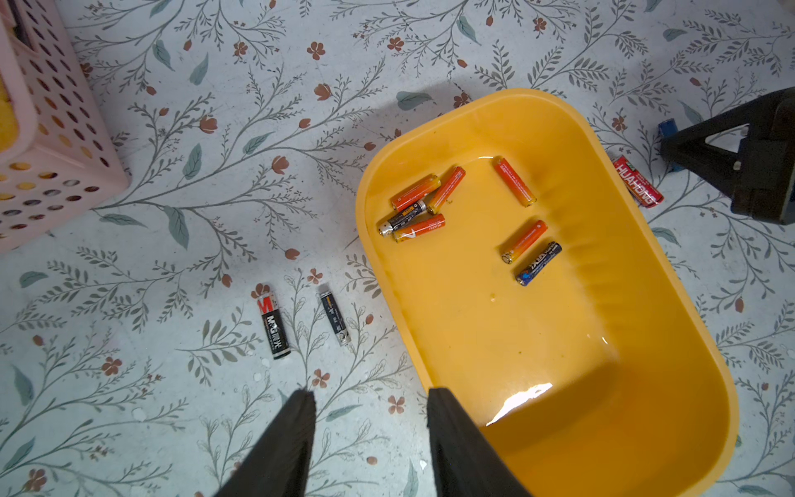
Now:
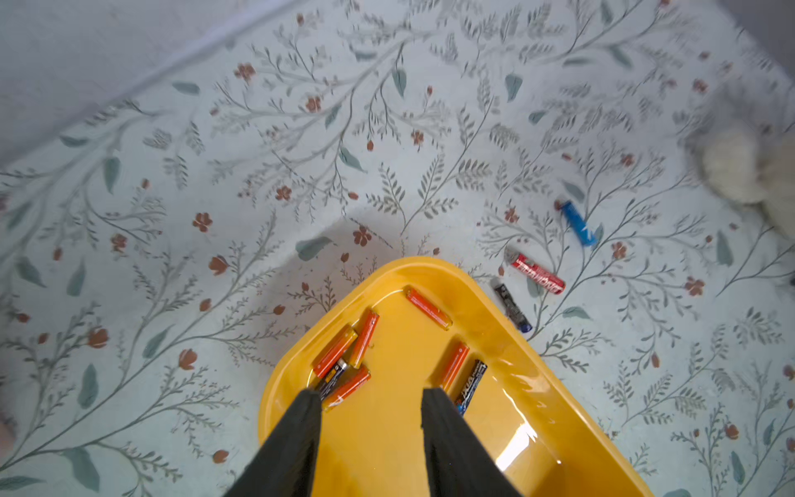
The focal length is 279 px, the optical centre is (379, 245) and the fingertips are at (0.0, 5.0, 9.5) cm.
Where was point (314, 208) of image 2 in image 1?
[421, 64]
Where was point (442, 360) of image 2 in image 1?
[516, 233]
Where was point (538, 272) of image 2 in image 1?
[638, 178]
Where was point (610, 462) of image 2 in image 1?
[695, 346]
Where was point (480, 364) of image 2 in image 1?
[556, 245]
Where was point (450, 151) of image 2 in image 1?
[570, 46]
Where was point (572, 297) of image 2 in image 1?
[664, 218]
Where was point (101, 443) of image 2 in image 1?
[195, 211]
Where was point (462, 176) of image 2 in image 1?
[576, 73]
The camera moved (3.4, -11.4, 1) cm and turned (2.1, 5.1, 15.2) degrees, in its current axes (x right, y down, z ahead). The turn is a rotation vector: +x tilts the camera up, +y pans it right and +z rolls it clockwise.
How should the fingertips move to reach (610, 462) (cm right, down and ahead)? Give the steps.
In image 1: (695, 346)
Lens distortion: small
Corrected for the turn = (695, 346) rotated by (-2.1, -5.1, -15.2) degrees = (660, 271)
Shift in y = 271 - 462 = -191 px
Pixels from centre = 271 - 245 = 26 px
Depth = (focal length * move down - pixels from centre * move ahead) / shift = (279 * (-11.4) - 26 * 1) / (-191) = (-3180.6 - 26) / (-191) = -3206.6 / (-191) = 16.8 cm
Right of the camera ≈ 14.0 cm
Down from the camera ≈ 12.2 cm
Offset = (right, down, depth) - fingertips = (14.0, 12.2, 16.8) - (0.0, 5.0, 9.5) = (14.0, 7.2, 7.3) cm
Between the fingers? no
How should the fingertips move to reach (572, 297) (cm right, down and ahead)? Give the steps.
In image 1: (664, 218)
Lens distortion: small
Corrected for the turn = (664, 218) rotated by (-2.1, -5.1, -15.2) degrees = (602, 166)
Shift in y = 166 - 297 = -131 px
Pixels from centre = 166 - 245 = -79 px
Depth = (focal length * move down - pixels from centre * move ahead) / shift = (279 * (-11.4) - (-79) * 1) / (-131) = (-3180.6 - (-79)) / (-131) = -3101.6 / (-131) = 23.7 cm
Right of the camera ≈ 16.5 cm
Down from the camera ≈ 4.1 cm
Offset = (right, down, depth) - fingertips = (16.5, 4.1, 23.7) - (0.0, 5.0, 9.5) = (16.5, -0.9, 14.2) cm
Between the fingers? no
